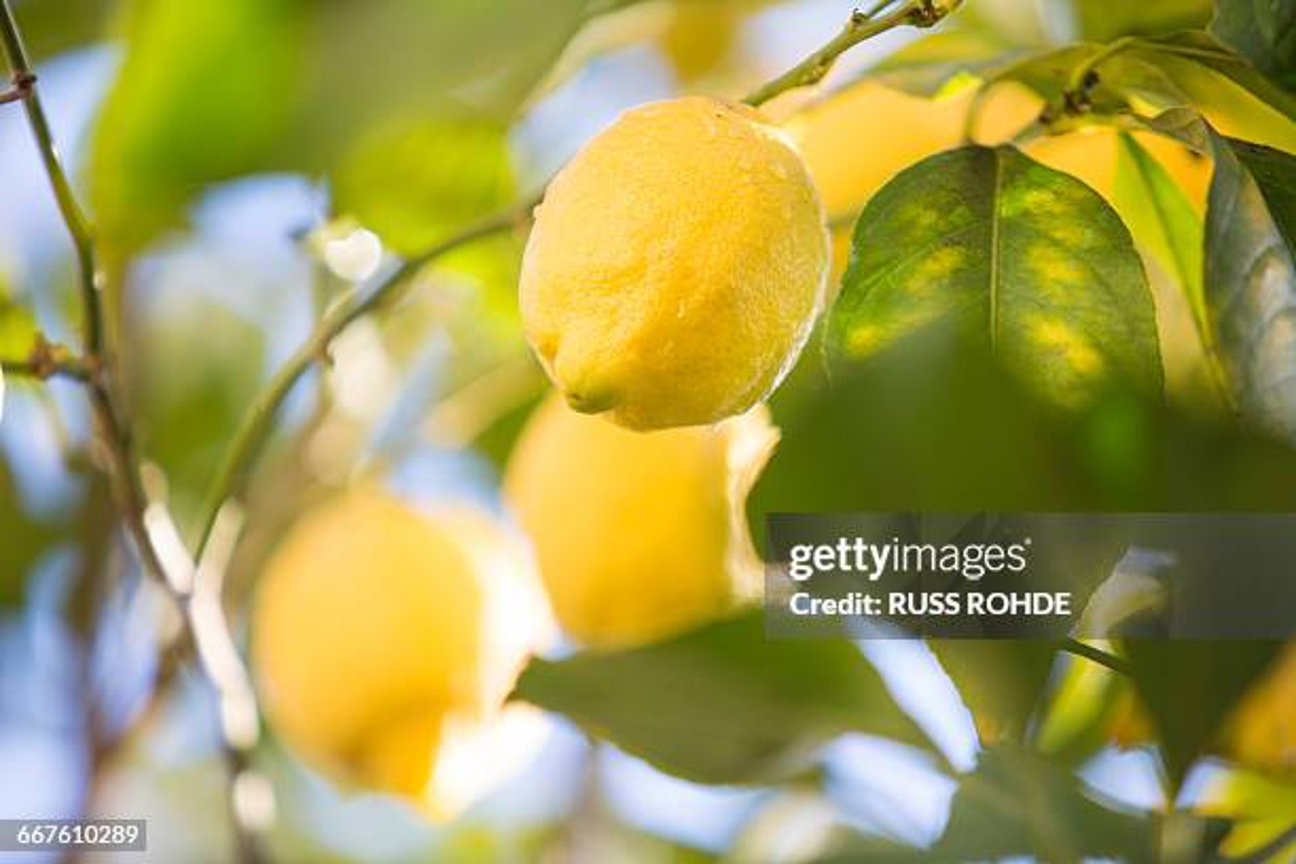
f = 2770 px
Question: For a two-finger grasp, how wide is the lemon at <674, 267>?
Answer: 61 mm

Question: Tell me the distance from the viewpoint to the lemon at <674, 267>.
Answer: 571 mm

